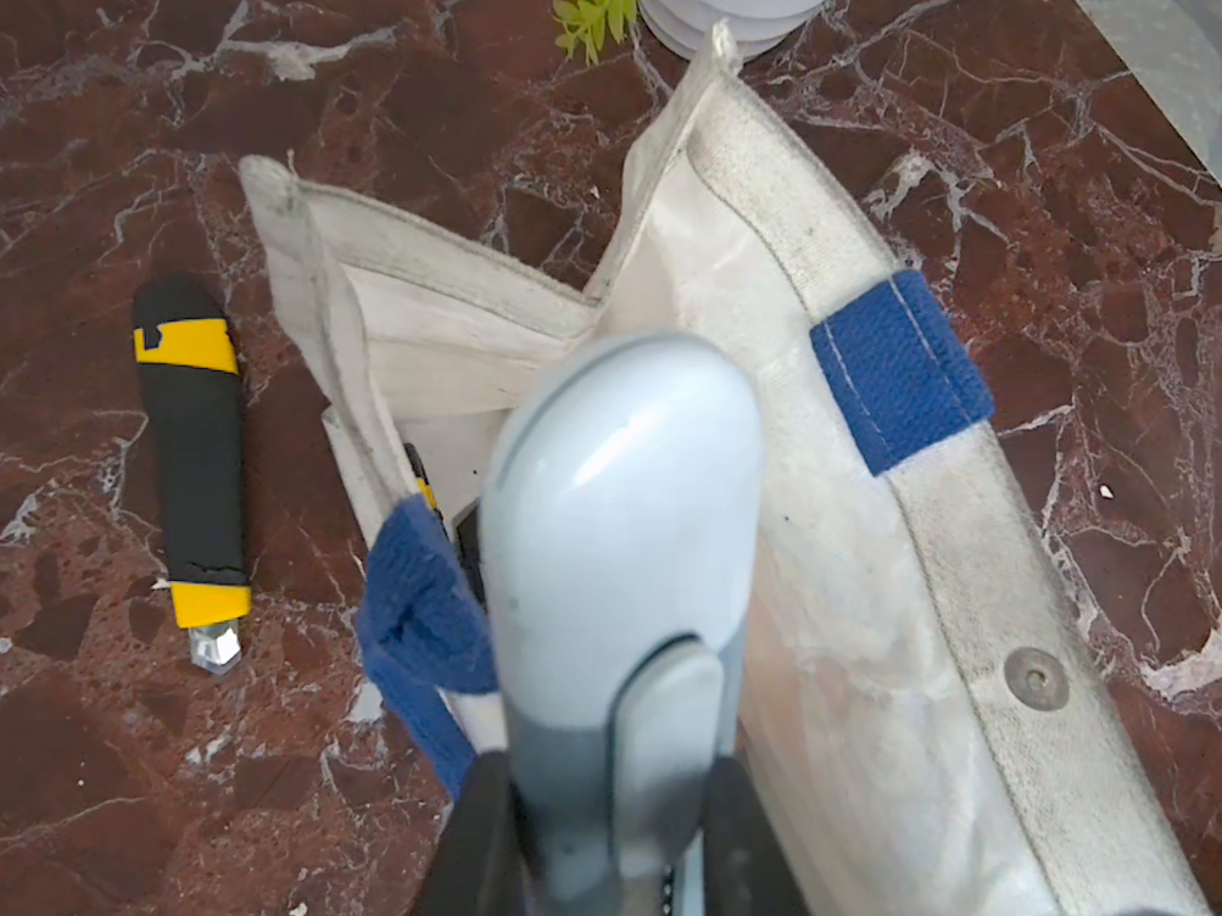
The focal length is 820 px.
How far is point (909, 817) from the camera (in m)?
0.218
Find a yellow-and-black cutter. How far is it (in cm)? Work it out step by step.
Location: (185, 355)
Edges: (174, 274), (231, 663)
Apparent size = √((231 - 174)² + (663 - 274)²) = 393 px
Actual size ≈ 16.1 cm
Distance = focal length × actual size / apparent size = 820 × 16.1 / 393 = 33.6 cm
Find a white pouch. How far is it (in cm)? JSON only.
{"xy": [965, 816], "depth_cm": 20.4}
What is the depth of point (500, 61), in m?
0.443
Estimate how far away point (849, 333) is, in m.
0.204
